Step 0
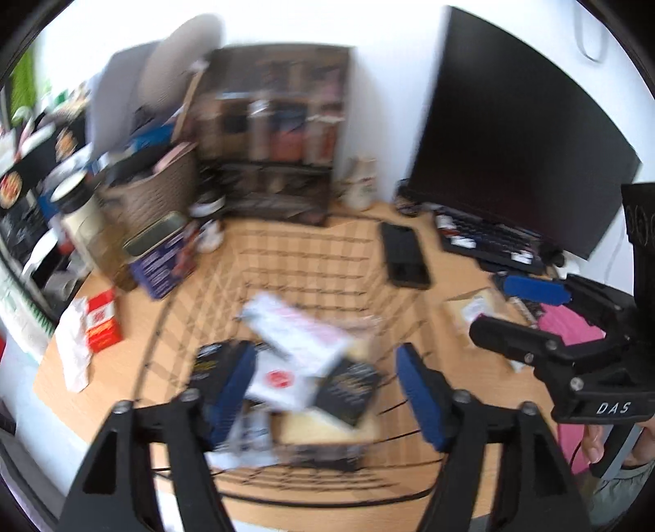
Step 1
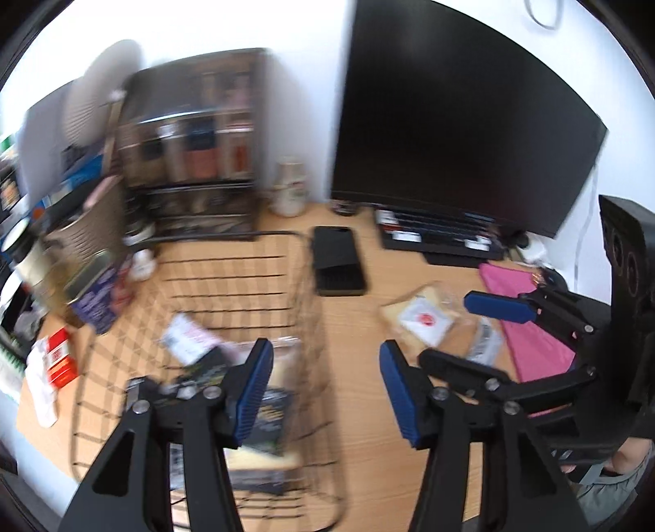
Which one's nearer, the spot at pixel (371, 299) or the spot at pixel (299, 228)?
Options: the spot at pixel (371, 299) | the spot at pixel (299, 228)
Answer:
the spot at pixel (371, 299)
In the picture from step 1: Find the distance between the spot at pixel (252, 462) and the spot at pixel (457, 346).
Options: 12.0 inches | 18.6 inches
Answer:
12.0 inches
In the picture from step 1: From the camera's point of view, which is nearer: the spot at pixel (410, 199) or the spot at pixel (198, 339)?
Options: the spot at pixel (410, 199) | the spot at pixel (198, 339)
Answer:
the spot at pixel (198, 339)
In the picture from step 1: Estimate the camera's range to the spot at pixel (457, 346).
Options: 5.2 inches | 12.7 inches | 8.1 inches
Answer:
12.7 inches
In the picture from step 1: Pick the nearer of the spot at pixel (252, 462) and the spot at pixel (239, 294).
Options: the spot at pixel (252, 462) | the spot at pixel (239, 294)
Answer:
the spot at pixel (252, 462)
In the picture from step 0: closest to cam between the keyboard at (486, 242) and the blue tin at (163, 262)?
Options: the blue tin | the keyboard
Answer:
the blue tin
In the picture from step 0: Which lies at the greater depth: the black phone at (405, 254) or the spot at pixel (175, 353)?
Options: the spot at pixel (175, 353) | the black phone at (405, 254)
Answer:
the black phone at (405, 254)
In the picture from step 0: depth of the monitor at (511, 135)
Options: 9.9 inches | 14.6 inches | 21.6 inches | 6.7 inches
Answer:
9.9 inches
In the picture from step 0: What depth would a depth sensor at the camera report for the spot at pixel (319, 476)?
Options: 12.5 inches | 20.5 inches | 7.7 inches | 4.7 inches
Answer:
7.7 inches
